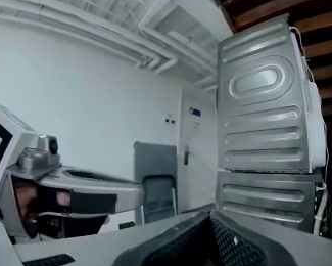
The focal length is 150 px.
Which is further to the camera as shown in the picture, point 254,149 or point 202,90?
point 202,90

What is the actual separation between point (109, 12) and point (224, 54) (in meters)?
1.697

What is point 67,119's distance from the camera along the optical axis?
166.6 cm

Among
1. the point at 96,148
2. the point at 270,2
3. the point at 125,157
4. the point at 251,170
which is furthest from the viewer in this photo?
the point at 125,157

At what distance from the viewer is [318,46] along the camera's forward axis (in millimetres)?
915

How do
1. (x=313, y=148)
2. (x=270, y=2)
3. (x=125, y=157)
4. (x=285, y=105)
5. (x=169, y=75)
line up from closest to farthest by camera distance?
(x=313, y=148)
(x=285, y=105)
(x=270, y=2)
(x=125, y=157)
(x=169, y=75)

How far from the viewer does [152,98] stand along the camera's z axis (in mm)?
2319

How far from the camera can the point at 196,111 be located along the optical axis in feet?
9.272

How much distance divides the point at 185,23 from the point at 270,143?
6.177 ft

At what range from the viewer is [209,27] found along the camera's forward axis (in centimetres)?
146.9

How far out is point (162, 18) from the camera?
1.516 m

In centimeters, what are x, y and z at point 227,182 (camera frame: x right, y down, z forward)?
(30.9, 26.1, 73.0)

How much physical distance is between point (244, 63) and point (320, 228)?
0.897m

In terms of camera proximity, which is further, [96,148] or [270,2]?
[96,148]

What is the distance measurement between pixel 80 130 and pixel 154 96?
113.2cm

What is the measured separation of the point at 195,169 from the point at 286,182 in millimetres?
2209

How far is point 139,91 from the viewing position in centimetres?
221.3

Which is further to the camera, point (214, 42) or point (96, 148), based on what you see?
point (214, 42)

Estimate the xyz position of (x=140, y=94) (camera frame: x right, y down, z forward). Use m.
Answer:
(-0.372, -0.540, 2.216)

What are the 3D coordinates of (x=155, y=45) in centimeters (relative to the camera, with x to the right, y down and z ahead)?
(-16.8, -109.2, 183.9)

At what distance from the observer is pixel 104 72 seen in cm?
195.5

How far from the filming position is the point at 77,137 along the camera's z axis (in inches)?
66.89

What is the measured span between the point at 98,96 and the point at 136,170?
99.4cm
